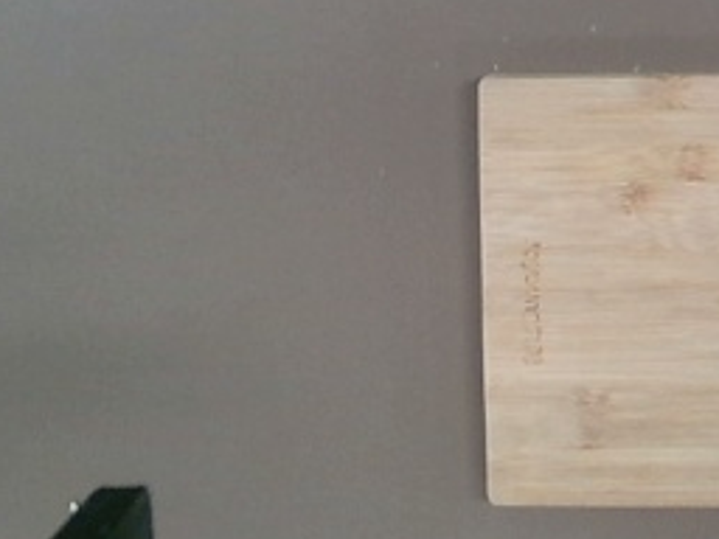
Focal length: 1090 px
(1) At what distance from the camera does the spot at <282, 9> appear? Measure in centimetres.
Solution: approx. 57.4 centimetres
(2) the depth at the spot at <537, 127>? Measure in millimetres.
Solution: approx. 553 millimetres
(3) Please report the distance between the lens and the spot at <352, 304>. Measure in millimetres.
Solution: approx. 615 millimetres
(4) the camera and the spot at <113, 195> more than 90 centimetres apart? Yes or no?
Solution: no
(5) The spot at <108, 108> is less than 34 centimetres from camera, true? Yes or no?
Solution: no
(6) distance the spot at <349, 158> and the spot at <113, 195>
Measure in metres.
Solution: approx. 0.132 metres
